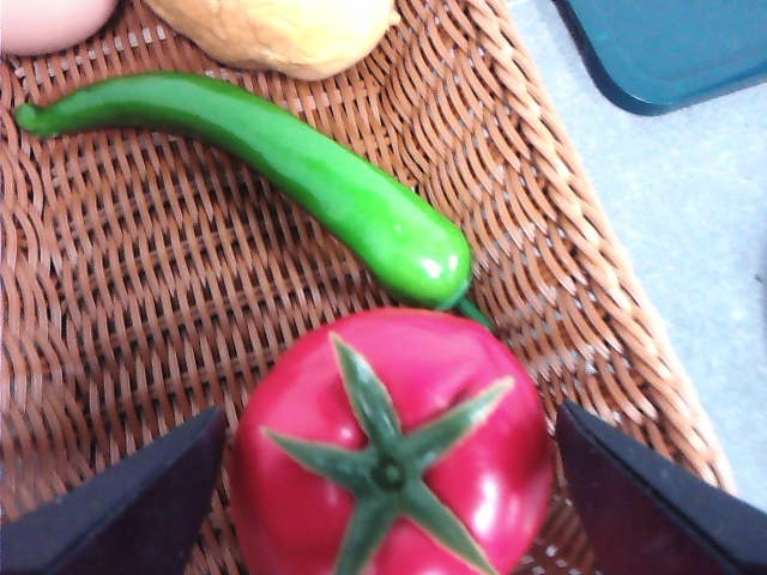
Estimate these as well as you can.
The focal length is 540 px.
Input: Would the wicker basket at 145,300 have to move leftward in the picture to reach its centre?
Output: No
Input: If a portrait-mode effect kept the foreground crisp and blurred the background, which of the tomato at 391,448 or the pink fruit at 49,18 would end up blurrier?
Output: The pink fruit
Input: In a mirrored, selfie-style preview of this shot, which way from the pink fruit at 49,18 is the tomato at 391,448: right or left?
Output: Left
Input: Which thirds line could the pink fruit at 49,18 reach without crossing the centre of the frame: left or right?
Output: Left
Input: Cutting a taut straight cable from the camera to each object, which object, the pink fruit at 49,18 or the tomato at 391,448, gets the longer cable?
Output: The pink fruit
